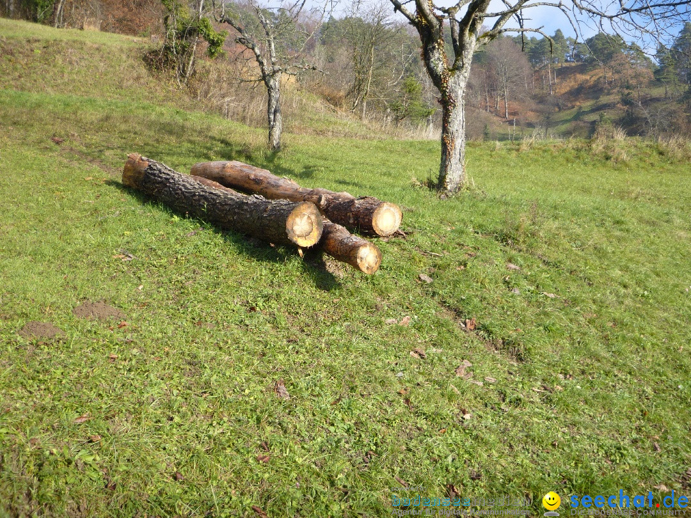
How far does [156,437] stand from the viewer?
3.21 meters

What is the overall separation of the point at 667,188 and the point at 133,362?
1641cm

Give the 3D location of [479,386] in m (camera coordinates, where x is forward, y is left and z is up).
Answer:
(4.44, -1.31, -1.25)

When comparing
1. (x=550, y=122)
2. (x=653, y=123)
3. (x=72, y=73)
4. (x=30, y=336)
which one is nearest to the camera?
(x=30, y=336)

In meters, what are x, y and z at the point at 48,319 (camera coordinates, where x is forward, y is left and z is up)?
(4.15, 2.72, -0.55)

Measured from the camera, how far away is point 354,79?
29562mm

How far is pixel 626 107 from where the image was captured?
49594mm

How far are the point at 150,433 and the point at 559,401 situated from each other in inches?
146

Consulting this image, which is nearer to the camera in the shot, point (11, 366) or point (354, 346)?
point (11, 366)

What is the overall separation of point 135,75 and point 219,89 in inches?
137

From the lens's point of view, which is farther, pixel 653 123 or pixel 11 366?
pixel 653 123

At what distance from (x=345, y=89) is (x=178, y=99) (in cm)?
1457

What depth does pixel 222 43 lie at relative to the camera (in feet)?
69.8

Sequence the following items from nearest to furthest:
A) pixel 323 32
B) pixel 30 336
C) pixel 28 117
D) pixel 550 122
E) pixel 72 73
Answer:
pixel 30 336
pixel 323 32
pixel 28 117
pixel 72 73
pixel 550 122

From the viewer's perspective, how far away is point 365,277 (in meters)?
5.81

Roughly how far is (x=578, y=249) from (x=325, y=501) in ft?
21.6

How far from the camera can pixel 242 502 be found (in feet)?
9.63

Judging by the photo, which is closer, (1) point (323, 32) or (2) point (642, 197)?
(1) point (323, 32)

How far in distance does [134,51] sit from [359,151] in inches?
487

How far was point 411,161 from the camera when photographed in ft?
51.0

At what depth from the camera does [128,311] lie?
4.54 m

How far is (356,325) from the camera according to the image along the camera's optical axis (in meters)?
4.98

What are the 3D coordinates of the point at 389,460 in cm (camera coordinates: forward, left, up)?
(345, -34, -153)
